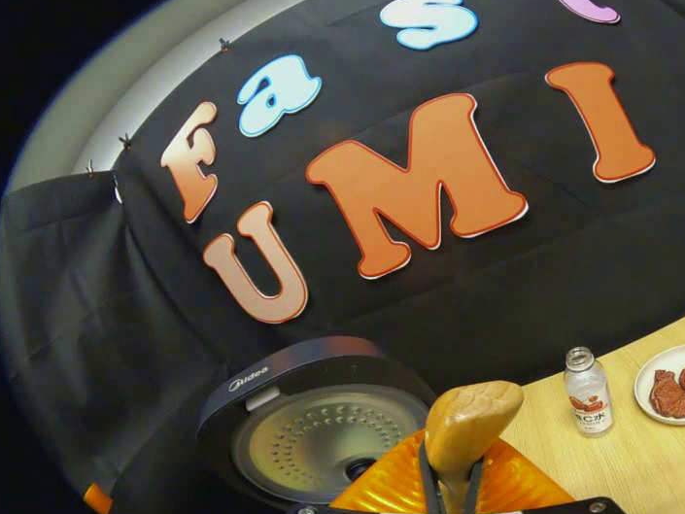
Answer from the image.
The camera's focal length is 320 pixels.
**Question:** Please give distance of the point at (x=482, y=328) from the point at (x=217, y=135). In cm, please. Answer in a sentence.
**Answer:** The point at (x=482, y=328) and the point at (x=217, y=135) sit about 87.7 cm from each other.

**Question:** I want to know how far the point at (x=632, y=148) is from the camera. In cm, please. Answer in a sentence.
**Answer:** The distance from the camera to the point at (x=632, y=148) is 39.1 cm.

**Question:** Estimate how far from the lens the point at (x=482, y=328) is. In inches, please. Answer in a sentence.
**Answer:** The estimated depth of the point at (x=482, y=328) from the camera is 23.8 in.

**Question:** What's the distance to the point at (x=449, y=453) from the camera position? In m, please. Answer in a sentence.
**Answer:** Along the camera's viewing axis, the point at (x=449, y=453) is 0.083 m out.

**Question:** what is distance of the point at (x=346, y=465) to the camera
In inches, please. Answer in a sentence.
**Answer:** From the lens, the point at (x=346, y=465) is about 9.6 in away.

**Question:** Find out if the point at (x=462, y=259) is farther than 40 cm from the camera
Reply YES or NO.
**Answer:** YES

